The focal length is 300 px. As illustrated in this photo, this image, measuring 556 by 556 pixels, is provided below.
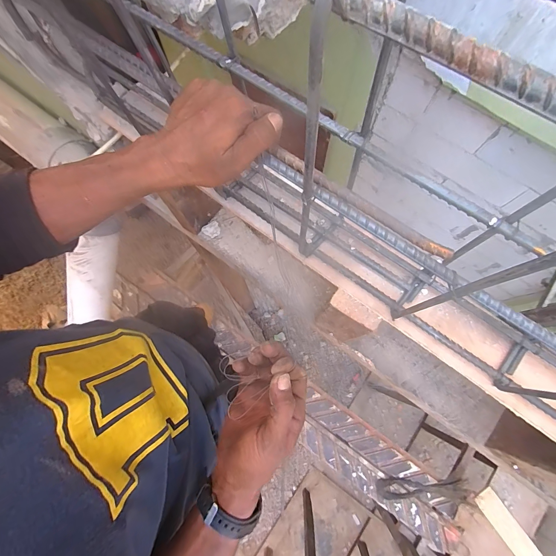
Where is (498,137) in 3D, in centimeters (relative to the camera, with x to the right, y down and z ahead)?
(91.3, -58.4, 119.1)

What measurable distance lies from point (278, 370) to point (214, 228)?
1.703 ft

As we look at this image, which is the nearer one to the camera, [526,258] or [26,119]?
[26,119]

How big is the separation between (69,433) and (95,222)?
186 millimetres

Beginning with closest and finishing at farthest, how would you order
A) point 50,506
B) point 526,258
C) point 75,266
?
1. point 50,506
2. point 75,266
3. point 526,258

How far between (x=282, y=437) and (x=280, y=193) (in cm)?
34.6

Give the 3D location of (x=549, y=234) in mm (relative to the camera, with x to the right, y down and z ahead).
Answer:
(1318, -213, 1397)

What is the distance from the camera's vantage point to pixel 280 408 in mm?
273

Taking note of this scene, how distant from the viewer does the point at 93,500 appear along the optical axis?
0.693 ft

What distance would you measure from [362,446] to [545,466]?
93.3 cm

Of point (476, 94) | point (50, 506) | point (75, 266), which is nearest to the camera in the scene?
point (50, 506)

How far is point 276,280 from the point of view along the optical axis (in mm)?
713

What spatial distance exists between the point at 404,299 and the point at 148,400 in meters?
0.35

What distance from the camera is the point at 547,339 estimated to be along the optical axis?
9.33 inches

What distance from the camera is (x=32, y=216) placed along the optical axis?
11.30 inches

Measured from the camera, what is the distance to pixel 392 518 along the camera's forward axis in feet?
4.88

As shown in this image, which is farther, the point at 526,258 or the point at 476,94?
the point at 526,258

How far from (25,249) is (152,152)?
0.540ft

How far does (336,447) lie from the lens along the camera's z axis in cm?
127.8

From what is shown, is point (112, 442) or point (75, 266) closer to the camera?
point (112, 442)

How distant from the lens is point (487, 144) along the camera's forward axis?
1239 millimetres

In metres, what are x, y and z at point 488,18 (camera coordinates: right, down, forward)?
(0.652, -0.802, 0.885)

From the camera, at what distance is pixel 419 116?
1.33 m
